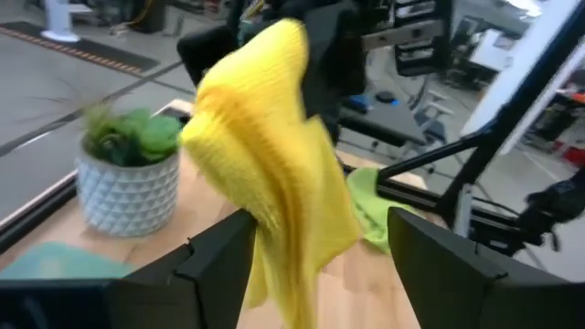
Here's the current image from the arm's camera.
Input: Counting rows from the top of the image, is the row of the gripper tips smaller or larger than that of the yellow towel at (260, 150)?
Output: The row number is larger for the gripper tips.
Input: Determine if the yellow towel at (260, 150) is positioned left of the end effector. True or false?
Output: True
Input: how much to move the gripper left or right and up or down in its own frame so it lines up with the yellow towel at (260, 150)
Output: Go 2.3 centimeters left and 2.4 centimeters up.
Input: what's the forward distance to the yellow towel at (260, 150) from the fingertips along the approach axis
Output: 0.8 centimeters in the pointing direction.
